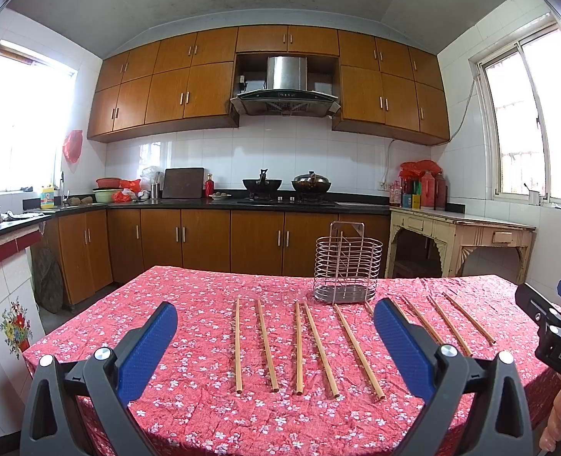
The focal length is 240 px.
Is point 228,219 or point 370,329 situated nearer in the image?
point 370,329

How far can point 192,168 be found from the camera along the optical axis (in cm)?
207.6

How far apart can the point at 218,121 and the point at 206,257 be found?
3.759 feet

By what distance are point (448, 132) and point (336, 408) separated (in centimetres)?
240.2

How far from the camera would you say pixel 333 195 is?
2.144m

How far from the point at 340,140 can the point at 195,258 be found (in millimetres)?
1646

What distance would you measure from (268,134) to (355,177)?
2.965 ft

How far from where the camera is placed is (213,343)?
0.320m

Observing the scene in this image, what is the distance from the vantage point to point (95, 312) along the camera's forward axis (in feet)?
1.086

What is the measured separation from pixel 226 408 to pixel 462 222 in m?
1.059

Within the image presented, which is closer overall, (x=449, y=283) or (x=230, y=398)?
(x=230, y=398)

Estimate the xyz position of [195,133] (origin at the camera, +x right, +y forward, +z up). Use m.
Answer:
(-0.821, 2.080, 0.923)

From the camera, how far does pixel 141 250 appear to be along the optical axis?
1.662 meters

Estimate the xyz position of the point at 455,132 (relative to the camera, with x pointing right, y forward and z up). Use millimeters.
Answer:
(1603, 1601, 880)

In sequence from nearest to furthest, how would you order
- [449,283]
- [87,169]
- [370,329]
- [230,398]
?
1. [230,398]
2. [370,329]
3. [449,283]
4. [87,169]

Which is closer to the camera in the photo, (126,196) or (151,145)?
(126,196)

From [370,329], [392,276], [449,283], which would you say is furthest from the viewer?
[392,276]

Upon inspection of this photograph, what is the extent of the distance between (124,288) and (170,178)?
1864mm

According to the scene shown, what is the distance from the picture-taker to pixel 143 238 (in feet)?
5.401

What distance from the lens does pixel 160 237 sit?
1643 mm

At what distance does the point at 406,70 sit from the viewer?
63.41 inches

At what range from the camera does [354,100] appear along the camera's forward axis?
1.673 metres

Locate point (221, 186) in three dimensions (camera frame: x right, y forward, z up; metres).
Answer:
(-0.549, 2.144, 0.387)
